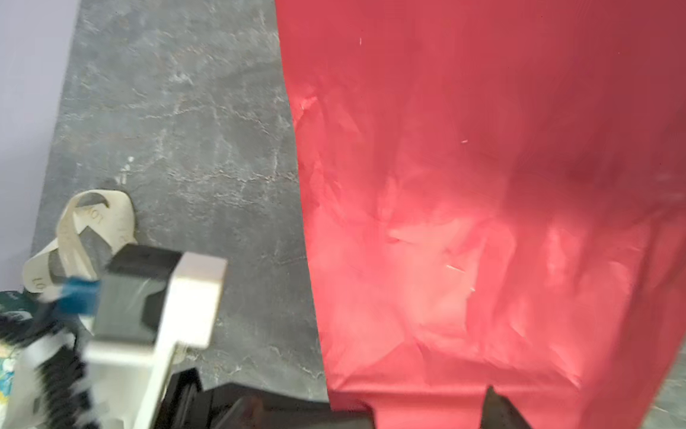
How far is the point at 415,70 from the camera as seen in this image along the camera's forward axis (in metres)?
0.195

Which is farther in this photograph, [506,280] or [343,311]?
[343,311]

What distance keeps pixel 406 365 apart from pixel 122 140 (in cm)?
38.8

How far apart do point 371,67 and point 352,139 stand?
1.42 inches

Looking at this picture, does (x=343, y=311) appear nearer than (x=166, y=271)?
No

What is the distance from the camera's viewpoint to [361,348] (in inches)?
8.22

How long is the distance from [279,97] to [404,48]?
162 millimetres

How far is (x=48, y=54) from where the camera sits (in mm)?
515

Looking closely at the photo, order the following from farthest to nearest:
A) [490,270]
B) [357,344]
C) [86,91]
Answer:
[86,91], [357,344], [490,270]

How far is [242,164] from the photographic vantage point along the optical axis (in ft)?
1.157

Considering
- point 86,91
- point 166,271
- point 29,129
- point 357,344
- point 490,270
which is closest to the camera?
point 166,271

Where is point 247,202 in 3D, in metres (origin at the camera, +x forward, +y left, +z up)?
(0.348, 0.080, 0.011)

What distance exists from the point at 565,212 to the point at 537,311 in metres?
0.045

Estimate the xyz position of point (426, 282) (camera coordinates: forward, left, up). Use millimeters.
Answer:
(195, -41, -31)

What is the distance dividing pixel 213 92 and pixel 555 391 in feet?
1.123

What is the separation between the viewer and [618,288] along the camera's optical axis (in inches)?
7.04

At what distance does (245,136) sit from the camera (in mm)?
352

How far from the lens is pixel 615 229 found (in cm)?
18.0

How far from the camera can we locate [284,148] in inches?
12.98

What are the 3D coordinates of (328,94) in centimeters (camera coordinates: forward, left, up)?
(20.7, 0.7, 5.9)

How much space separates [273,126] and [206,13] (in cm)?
14.1

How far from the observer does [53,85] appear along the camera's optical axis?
1.692 ft

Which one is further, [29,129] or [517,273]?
[29,129]
